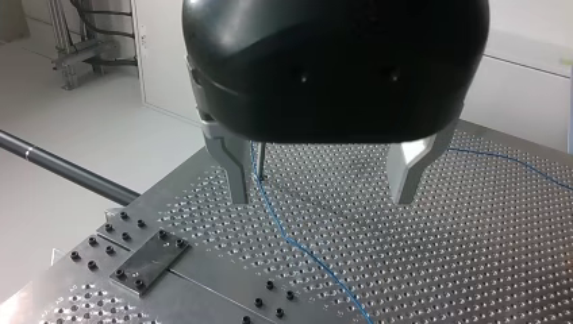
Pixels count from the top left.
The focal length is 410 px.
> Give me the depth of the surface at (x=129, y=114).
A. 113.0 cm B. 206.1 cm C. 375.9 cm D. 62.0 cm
B
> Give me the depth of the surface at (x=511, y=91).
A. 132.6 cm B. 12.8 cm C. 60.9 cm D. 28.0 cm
A
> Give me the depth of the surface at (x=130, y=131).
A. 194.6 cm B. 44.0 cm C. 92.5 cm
A
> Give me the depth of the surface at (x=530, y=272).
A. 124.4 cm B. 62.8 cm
B
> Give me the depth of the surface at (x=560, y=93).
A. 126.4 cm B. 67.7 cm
A
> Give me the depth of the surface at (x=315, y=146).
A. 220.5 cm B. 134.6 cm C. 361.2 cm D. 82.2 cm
D
